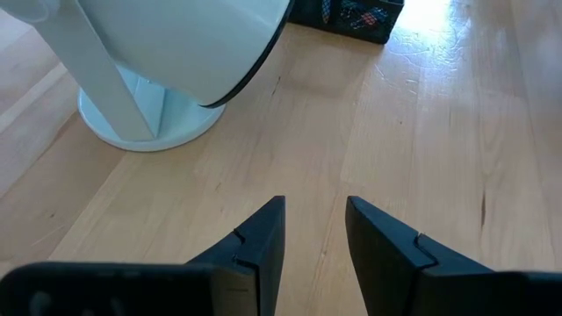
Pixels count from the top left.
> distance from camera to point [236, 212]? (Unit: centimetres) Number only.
17.3
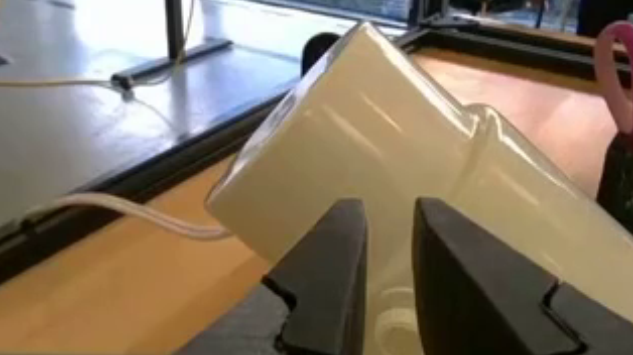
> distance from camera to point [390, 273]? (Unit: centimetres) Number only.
20.6
